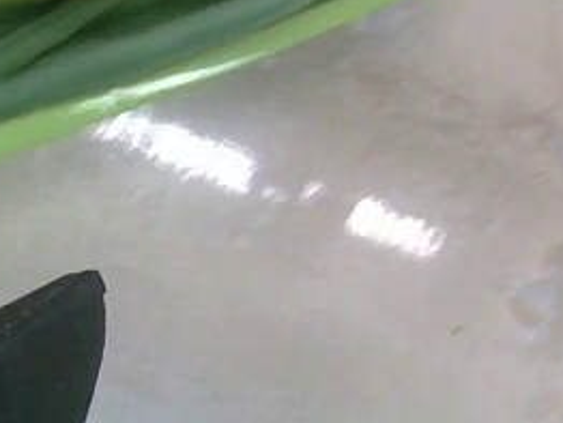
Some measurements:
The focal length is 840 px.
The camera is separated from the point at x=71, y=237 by 32.3 cm.
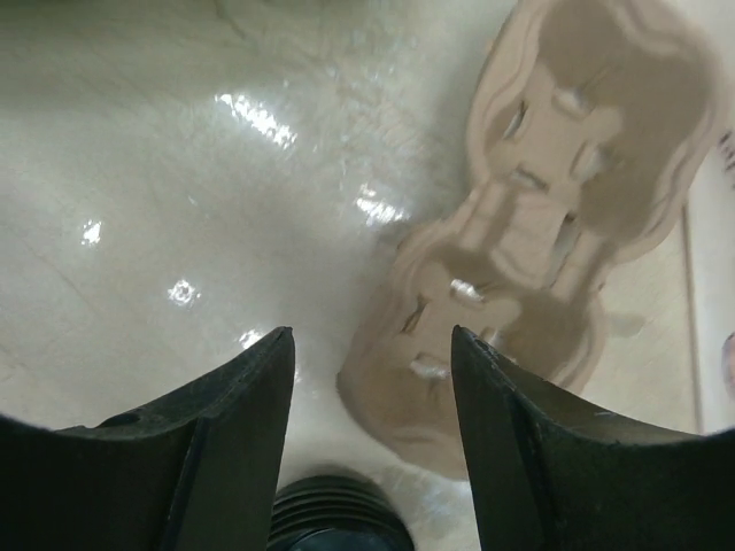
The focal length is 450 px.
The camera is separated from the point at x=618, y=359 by 24.5 cm.
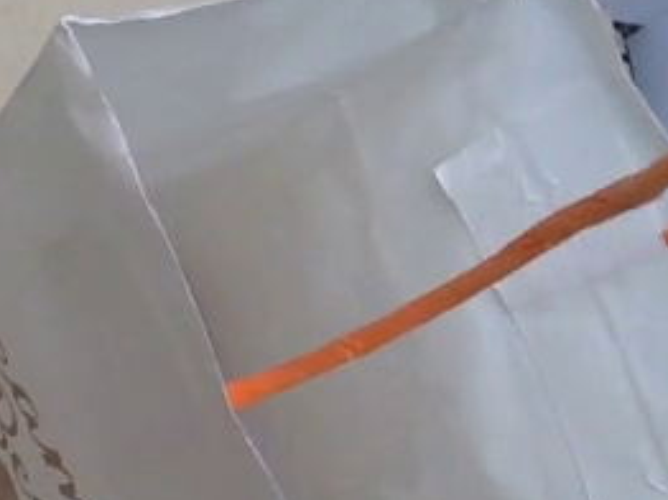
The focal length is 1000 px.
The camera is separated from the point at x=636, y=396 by 26.7 cm.
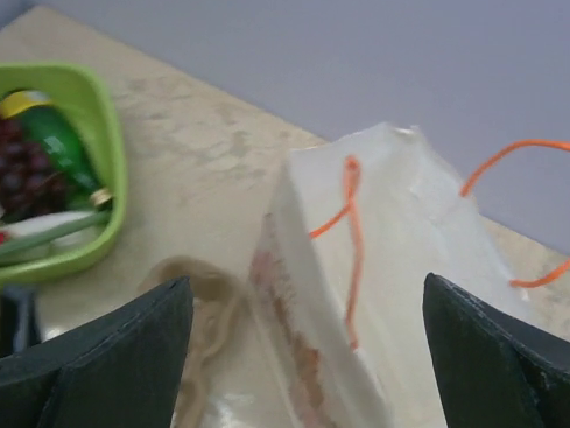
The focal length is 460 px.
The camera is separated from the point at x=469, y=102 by 53.1 cm.
